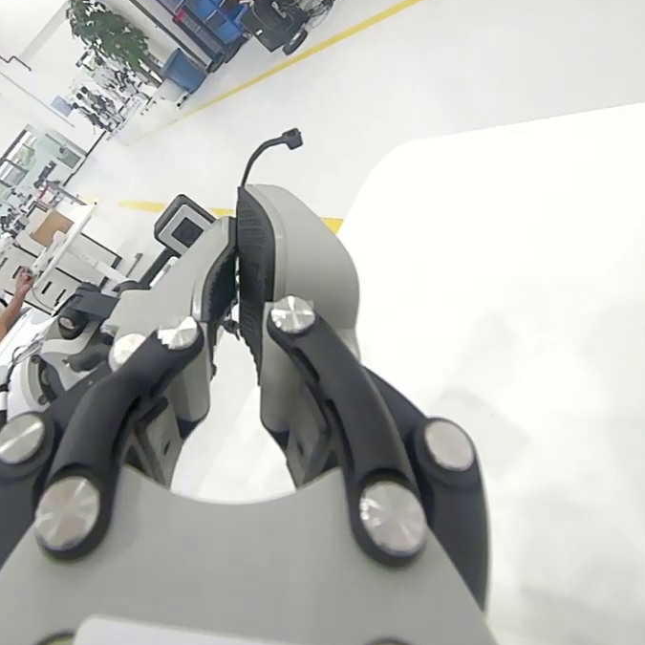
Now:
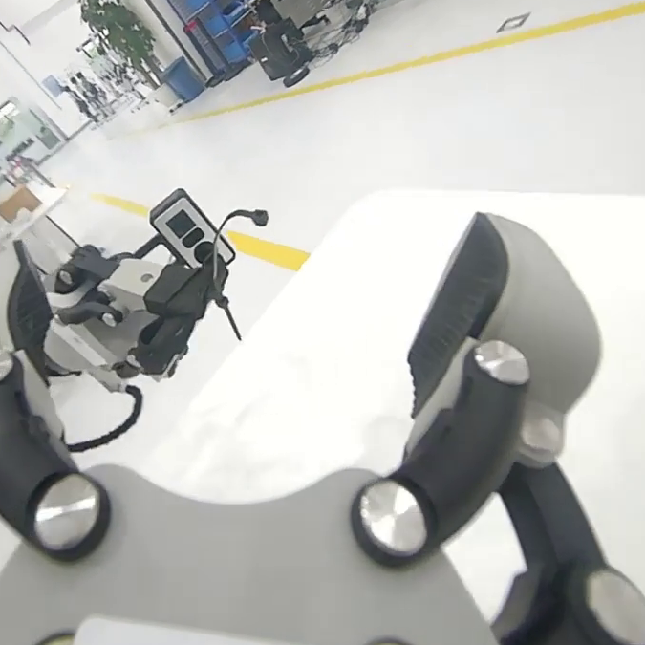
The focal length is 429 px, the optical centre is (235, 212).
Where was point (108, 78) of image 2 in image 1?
[112, 86]
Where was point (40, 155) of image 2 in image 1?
[65, 175]
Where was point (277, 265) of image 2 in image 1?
hidden
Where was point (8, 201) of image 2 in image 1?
[41, 227]
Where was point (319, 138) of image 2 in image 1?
[330, 100]
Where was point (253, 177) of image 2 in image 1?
[272, 153]
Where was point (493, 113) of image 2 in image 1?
[510, 32]
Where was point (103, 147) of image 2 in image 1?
[121, 155]
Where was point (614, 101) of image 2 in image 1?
out of view
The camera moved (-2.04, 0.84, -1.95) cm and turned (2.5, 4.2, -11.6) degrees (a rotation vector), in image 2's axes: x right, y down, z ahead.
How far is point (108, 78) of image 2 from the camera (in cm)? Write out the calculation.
Same point in image 1: (112, 86)
Lens distortion: small
Corrected for the turn = (112, 86) rotated by (-2.5, -4.2, 11.6) degrees = (106, 78)
Shift in x = 106 - 108 = -2 px, too small to triangulate
Depth ~ 603.7 cm
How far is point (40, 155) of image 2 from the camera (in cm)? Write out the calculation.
Same point in image 1: (65, 175)
Lens distortion: small
Corrected for the turn = (65, 175) rotated by (-2.5, -4.2, 11.6) degrees = (38, 155)
Shift in x = 38 - 40 = -2 px, too small to triangulate
Depth ~ 602.3 cm
